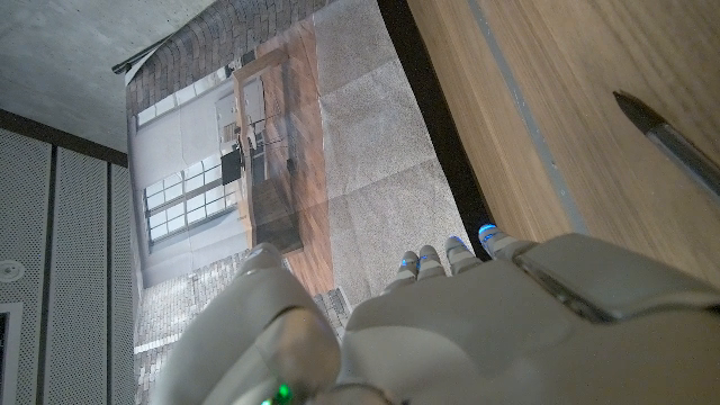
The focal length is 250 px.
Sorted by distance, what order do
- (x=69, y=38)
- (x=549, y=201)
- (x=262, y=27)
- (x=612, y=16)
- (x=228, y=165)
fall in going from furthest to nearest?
(x=69, y=38) > (x=262, y=27) > (x=228, y=165) > (x=549, y=201) > (x=612, y=16)

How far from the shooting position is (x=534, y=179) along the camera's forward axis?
27.2 cm

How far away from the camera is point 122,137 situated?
1261 millimetres

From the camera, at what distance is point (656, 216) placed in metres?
0.147

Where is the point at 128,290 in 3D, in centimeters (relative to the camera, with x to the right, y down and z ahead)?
(-110.4, 33.1, 118.5)

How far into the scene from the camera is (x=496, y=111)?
1.030 ft

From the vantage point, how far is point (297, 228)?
1.735 feet

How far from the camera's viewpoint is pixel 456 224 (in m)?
0.442

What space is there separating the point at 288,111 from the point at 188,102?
33.6 cm

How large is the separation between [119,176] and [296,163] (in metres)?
1.330

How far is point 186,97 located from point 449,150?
2.396 feet

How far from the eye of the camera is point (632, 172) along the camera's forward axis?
0.505 feet

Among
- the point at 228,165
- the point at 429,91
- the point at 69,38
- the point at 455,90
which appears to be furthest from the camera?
the point at 69,38

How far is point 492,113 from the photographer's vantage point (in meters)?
0.327

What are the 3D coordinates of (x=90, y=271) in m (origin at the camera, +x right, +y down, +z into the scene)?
(-1.181, 0.227, 1.088)

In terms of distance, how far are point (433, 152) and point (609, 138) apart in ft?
1.065

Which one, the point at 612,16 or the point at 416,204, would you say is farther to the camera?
the point at 416,204

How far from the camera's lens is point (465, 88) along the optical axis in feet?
1.315

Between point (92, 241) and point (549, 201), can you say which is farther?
point (92, 241)

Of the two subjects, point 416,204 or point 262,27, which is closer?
point 416,204

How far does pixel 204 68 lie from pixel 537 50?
2.706 ft

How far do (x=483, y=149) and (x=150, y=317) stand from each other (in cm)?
79.2

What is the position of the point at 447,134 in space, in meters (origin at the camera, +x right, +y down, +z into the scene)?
(0.179, -0.154, 0.519)
